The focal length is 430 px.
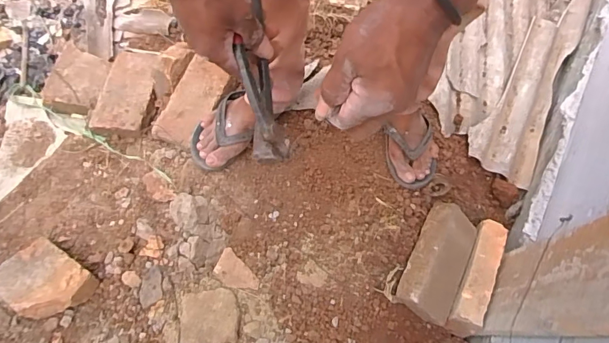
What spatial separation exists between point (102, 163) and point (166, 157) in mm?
121

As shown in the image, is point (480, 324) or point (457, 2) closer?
point (457, 2)

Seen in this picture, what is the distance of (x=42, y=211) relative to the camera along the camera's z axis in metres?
0.778

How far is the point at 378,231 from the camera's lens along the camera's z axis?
0.800 metres

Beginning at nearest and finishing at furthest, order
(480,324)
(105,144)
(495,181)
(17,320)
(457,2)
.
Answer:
(457,2) → (17,320) → (480,324) → (105,144) → (495,181)

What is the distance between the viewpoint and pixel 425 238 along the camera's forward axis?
31.30 inches

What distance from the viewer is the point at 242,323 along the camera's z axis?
69.6cm

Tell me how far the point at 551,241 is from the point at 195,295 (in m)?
0.578

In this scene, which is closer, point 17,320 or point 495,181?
point 17,320

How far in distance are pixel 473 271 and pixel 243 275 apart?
16.45 inches

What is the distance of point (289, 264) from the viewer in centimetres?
75.1

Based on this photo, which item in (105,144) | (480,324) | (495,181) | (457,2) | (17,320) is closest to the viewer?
(457,2)

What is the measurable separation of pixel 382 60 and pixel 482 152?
71.9 centimetres

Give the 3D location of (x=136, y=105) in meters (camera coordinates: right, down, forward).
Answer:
(-0.342, -0.134, 0.866)

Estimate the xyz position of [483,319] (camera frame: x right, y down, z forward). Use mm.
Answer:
(311, 256, 742)

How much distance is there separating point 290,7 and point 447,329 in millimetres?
626

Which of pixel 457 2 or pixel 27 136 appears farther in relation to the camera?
pixel 27 136

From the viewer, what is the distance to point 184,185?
31.18 inches

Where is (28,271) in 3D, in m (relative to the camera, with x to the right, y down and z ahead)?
(-0.429, 0.156, 0.666)

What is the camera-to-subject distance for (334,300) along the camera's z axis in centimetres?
73.4

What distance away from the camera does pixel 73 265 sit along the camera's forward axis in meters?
0.681

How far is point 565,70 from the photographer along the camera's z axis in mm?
1062

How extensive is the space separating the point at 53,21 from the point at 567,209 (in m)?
1.193
